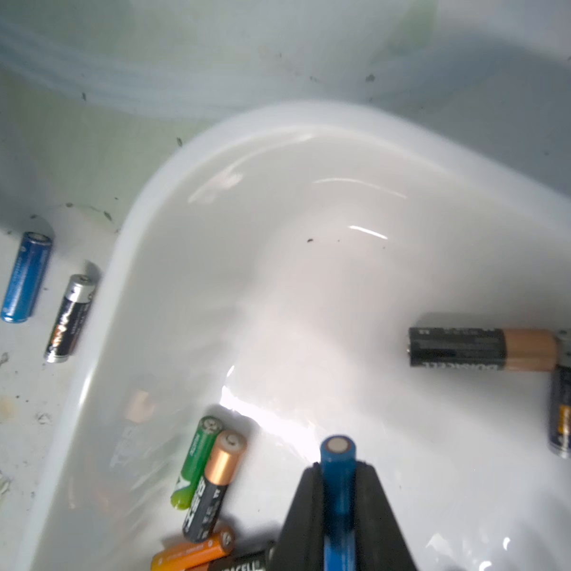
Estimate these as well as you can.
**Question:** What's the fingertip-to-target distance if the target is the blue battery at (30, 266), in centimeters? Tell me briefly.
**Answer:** About 16 centimetres straight-line.

